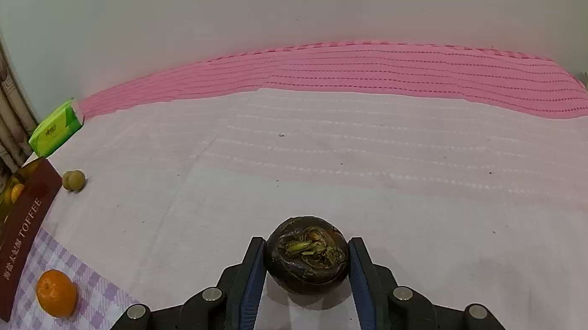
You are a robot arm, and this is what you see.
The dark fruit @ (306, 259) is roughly 3.5 cm across.
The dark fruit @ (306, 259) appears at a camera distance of 10.3 cm.
